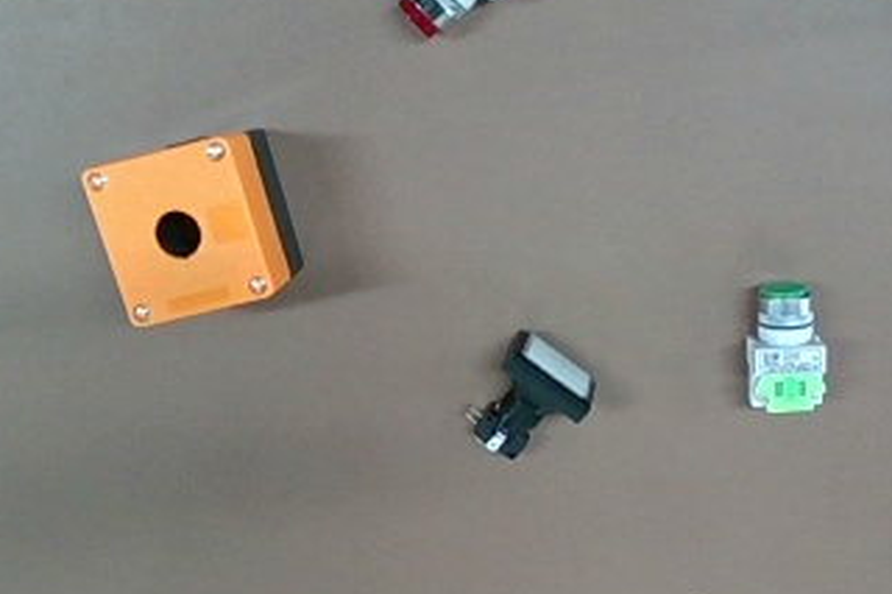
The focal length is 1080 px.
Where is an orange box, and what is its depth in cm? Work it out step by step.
Location: (193, 216)
Edge pixels: (105, 252), (286, 205)
Size in pixels = sqrt((286 - 105)**2 + (252 - 205)**2) = 187 px
Physical size ~ 8.8 cm
Depth = focal length * physical size / size in pixels = 1080 * 8.8 / 187 = 50.8 cm
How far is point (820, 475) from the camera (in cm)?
59.9
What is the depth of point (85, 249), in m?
0.567
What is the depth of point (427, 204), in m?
0.562
